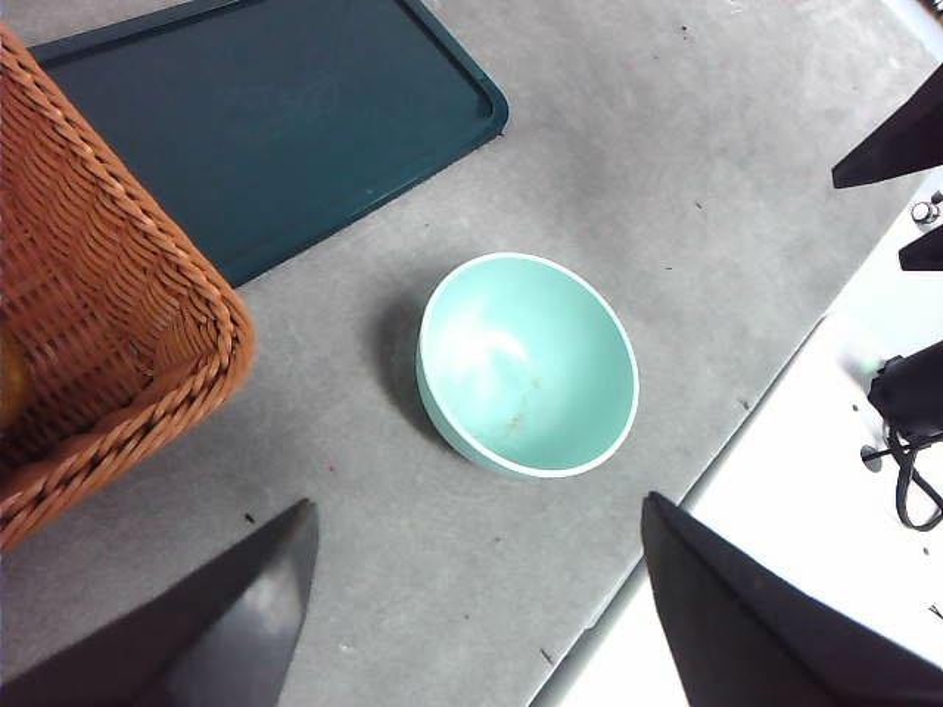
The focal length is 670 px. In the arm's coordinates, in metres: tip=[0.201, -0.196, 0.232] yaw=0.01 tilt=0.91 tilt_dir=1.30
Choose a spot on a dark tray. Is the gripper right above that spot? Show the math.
Dark tray: at (273, 118)
Going straight down, the gripper lands at: (328, 640)
Gap right in the picture ≈ -0.063 m
Gap up in the picture ≈ 0.277 m
Picture right, in the arm's axes = (cos(yaw), sin(yaw)) = (cos(0.01), sin(0.01)) = (1.000, 0.010)
Picture up, in the arm's axes = (-sin(yaw), cos(yaw)) = (-0.010, 1.000)
Move = gap right · picture right + gap up · picture up = -0.063 · (1.000, 0.010) + 0.277 · (-0.010, 1.000) = (-0.066, 0.276) m
Target = tip + move = (0.201, -0.196) + (-0.066, 0.276) = (0.135, 0.080) m
Length of the move = √((-0.066)² + 0.276²) = 0.284 m
Lined up (within 0.02 m)? 0.284 ≥ 0.02, so no
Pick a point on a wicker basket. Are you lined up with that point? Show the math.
Wicker basket: at (133, 332)
Going straight down, the gripper lands at: (328, 640)
Gap right in the picture ≈ -0.103 m
Gap up in the picture ≈ 0.123 m
Picture right, in the arm's axes = (cos(yaw), sin(yaw)) = (cos(0.01), sin(0.01)) = (1.000, 0.010)
Picture up, in the arm's axes = (-sin(yaw), cos(yaw)) = (-0.010, 1.000)
Move = gap right · picture right + gap up · picture up = -0.103 · (1.000, 0.010) + 0.123 · (-0.010, 1.000) = (-0.104, 0.122) m
Target = tip + move = (0.201, -0.196) + (-0.104, 0.122) = (0.097, -0.074) m
Length of the move = √((-0.104)² + 0.122²) = 0.160 m
Lined up (within 0.02 m)? 0.160 ≥ 0.02, so no
